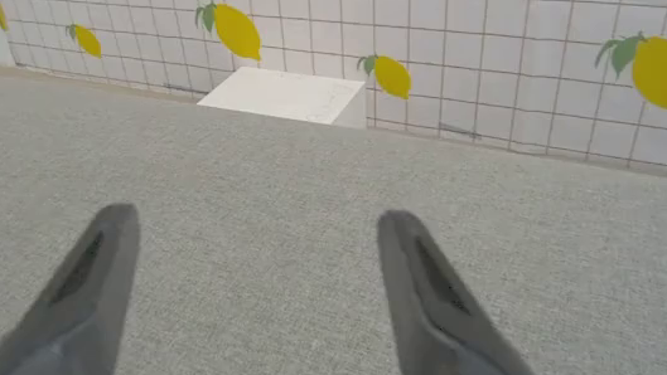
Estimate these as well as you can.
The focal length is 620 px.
Q1. depth from camera for the spot at pixel 289,288
Give it in centimeters. Format: JSON
A1. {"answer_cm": 27.5}

Q2. depth from camera for the spot at pixel 156,106
Give it in centimeters. Format: JSON
A2. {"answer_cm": 45.1}

Q3. depth from camera for the spot at pixel 547,77
Give it in centimeters. Format: JSON
A3. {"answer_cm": 83.0}

Q4. depth from camera for the spot at pixel 489,98
Give it in centimeters. Format: JSON
A4. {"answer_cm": 87.6}

